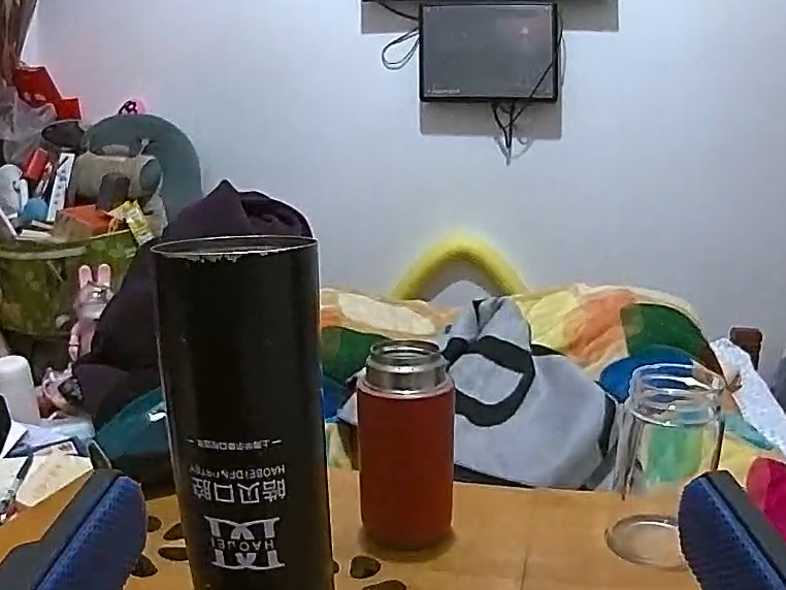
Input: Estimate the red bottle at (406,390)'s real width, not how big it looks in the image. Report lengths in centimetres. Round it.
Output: around 6 cm
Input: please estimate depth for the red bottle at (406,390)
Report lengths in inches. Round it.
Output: around 15 in
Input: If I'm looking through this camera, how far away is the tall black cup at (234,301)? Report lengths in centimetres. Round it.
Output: around 21 cm
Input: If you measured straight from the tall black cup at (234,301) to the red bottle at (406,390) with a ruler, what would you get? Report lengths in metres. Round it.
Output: around 0.18 m
